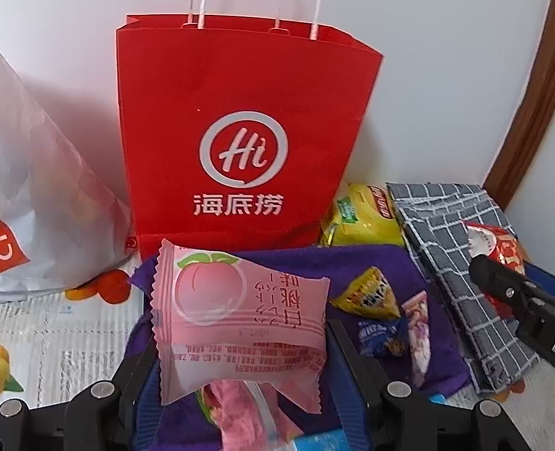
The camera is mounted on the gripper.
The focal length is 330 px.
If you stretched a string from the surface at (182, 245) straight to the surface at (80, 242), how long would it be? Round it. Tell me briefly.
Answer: roughly 5 in
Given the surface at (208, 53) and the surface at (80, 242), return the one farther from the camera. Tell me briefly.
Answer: The surface at (80, 242) is farther.
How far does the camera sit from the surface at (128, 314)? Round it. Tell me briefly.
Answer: I'd say 12 in.
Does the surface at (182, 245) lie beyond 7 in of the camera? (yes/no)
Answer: Yes
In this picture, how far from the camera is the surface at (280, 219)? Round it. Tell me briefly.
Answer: Roughly 15 in.
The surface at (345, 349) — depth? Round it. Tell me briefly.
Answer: The surface at (345, 349) sits about 4 in away.
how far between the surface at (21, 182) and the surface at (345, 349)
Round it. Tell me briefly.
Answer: That's roughly 10 in.
